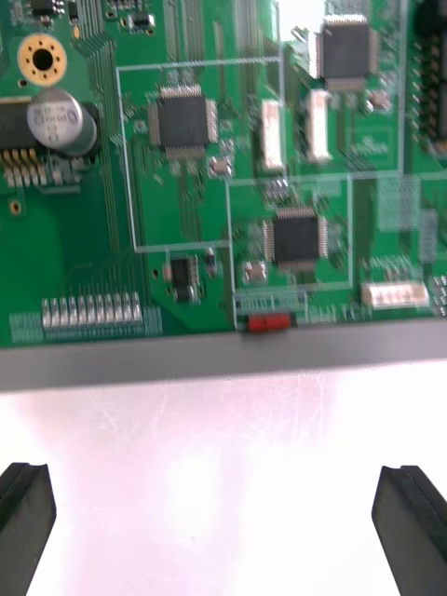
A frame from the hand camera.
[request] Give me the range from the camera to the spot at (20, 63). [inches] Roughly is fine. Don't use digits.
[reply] Three inches.
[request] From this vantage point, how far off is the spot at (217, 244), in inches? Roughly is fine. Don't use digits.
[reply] Three inches.
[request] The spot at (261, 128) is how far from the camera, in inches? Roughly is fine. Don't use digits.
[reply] Three inches.
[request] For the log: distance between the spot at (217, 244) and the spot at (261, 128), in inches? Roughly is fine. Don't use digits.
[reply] One inch.
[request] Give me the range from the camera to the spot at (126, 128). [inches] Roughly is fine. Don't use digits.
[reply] Three inches.
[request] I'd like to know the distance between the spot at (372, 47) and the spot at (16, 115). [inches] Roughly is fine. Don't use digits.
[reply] Three inches.
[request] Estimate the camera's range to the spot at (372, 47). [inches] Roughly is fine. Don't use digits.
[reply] Three inches.
